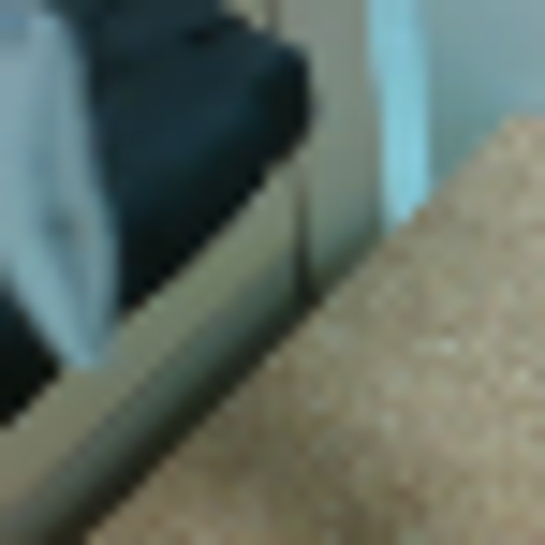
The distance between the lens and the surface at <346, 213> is 18.7 inches.
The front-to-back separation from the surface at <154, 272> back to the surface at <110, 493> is 6.3 inches.
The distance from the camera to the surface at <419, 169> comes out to 24.4 inches.
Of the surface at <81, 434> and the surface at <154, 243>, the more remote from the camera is the surface at <81, 434>.
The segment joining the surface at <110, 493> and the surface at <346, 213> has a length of 4.5 inches.
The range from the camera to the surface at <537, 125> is 19.0 inches.
